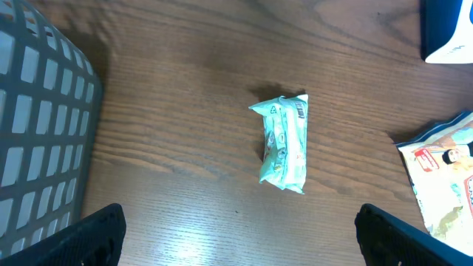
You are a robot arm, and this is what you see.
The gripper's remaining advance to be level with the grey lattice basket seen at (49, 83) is 12.1 cm.
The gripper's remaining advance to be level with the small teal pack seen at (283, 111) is 19.3 cm.
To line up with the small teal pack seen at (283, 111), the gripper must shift right.
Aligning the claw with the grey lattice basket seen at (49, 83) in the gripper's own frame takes 15.4 cm to the left and 2.3 cm up.
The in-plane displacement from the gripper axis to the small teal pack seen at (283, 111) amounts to 5.3 cm to the right and 2.8 cm down.
